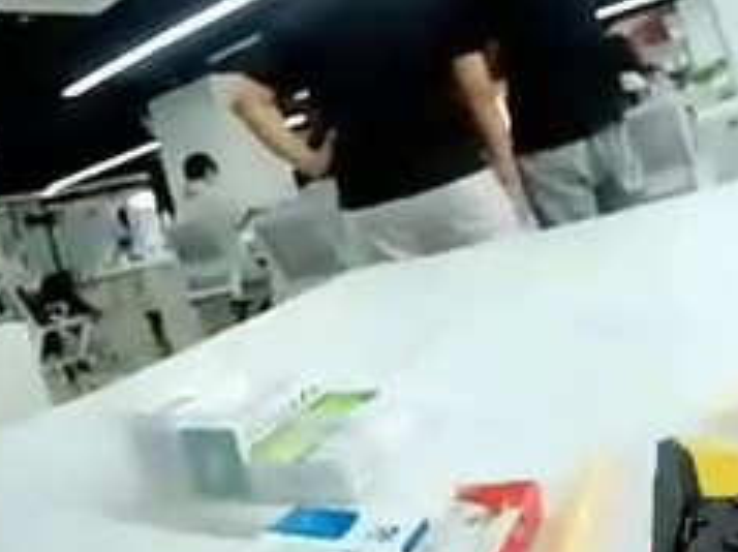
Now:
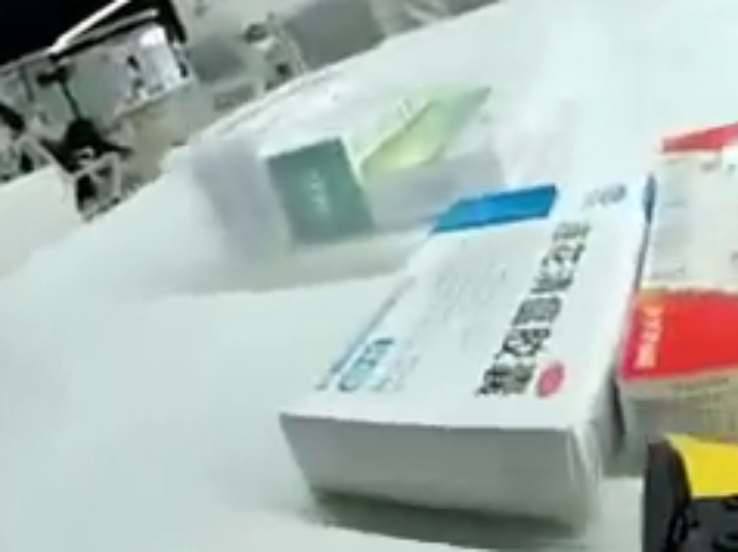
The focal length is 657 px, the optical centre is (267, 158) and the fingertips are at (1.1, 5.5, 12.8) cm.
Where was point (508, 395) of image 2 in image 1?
out of view
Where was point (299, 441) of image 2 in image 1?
out of view
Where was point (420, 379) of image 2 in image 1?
out of view
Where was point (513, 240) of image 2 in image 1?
out of view
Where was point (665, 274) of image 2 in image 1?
out of view
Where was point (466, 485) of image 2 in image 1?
out of view
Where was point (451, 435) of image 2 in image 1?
out of view
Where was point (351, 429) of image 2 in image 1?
out of view
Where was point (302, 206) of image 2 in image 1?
[202, 467]
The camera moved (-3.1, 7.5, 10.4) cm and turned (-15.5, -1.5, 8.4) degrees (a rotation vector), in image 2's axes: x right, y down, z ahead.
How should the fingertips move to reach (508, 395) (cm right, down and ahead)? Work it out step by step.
In image 1: out of view, so can't triangulate
Estimated depth ≈ 13.3 cm
Right of the camera ≈ 5.4 cm
Down from the camera ≈ 5.3 cm
From the fingertips = (right, down, depth) − fingertips = (5.4, 5.3, 13.3) − (1.1, 5.5, 12.8) = (4.3, -0.2, 0.5) cm
Between the fingers? maybe
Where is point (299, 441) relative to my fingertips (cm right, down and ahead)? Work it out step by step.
In image 1: out of view, so can't triangulate
Estimated depth ≈ 16.8 cm
Right of the camera ≈ 0.9 cm
Down from the camera ≈ 7.8 cm
From the fingertips = (right, down, depth) − fingertips = (0.9, 7.8, 16.8) − (1.1, 5.5, 12.8) = (-0.2, 2.3, 4.0) cm
Between the fingers? no
